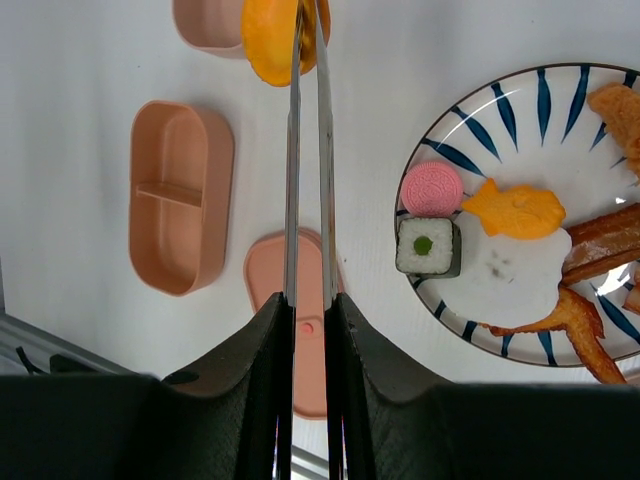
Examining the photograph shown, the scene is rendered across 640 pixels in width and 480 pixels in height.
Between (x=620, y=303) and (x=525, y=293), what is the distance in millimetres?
62

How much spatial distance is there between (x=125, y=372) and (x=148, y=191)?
0.889ft

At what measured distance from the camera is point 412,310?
329mm

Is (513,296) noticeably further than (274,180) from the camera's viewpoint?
No

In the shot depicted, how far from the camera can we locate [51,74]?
19.58 inches

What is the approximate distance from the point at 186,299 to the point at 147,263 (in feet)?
0.194

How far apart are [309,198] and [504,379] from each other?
219 millimetres

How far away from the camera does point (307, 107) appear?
34.3 centimetres

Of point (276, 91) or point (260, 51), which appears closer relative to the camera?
point (260, 51)

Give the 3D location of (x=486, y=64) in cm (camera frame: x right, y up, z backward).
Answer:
(11.8, 12.7, -27.5)

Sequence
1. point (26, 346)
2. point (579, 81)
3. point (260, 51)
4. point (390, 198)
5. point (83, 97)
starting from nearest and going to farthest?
point (260, 51)
point (579, 81)
point (390, 198)
point (83, 97)
point (26, 346)

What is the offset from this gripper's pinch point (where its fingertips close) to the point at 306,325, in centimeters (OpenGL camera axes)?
(-0.9, -5.7, -21.9)

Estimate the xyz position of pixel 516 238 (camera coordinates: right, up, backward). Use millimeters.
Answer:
(131, 3, -259)

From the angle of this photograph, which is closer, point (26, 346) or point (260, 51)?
point (260, 51)

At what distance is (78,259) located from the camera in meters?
0.533

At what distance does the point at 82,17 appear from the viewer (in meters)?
0.454

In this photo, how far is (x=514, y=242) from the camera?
10.36 inches

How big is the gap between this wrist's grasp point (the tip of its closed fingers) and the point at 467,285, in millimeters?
170

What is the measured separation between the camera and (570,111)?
25.1cm

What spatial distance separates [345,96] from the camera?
32.5 cm

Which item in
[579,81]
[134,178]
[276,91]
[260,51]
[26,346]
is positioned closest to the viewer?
[260,51]

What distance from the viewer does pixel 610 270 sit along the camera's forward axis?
0.820 feet

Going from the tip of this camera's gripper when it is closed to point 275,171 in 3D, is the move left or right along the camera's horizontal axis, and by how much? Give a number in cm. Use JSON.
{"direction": "left", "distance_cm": 3.8}

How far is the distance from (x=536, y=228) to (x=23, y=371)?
0.779 meters

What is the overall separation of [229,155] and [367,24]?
168 millimetres

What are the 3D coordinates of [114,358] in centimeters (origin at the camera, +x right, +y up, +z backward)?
(-28.2, -15.8, -53.3)

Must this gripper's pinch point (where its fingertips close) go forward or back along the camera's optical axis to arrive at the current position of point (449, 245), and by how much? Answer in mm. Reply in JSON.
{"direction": "forward", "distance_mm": 120}
